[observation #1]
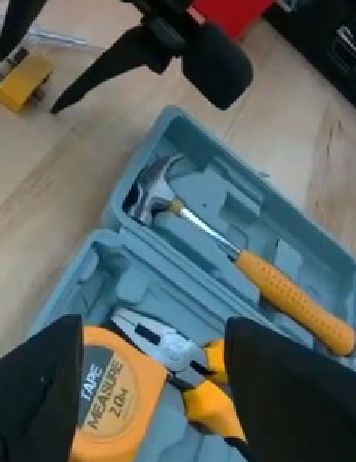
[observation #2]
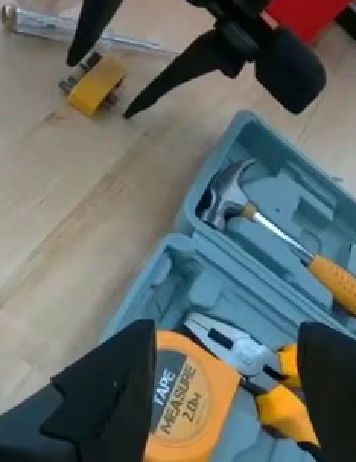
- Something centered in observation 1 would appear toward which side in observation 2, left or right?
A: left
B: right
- B
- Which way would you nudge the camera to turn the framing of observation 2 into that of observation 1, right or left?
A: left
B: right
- B
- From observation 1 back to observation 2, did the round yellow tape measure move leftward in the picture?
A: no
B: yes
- A
